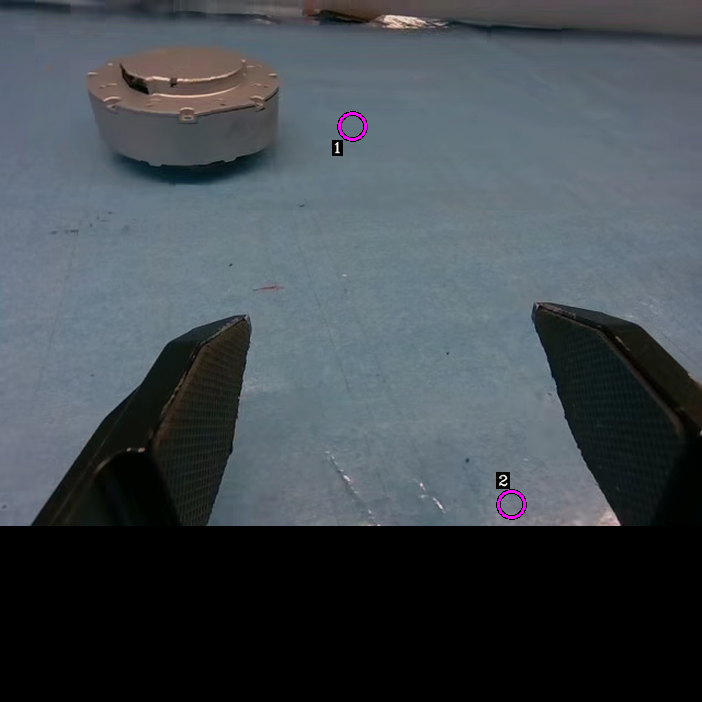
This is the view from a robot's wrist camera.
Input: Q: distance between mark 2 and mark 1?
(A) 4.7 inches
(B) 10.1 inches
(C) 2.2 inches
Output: (B) 10.1 inches
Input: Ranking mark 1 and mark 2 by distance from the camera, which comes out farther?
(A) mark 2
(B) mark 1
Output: (B) mark 1
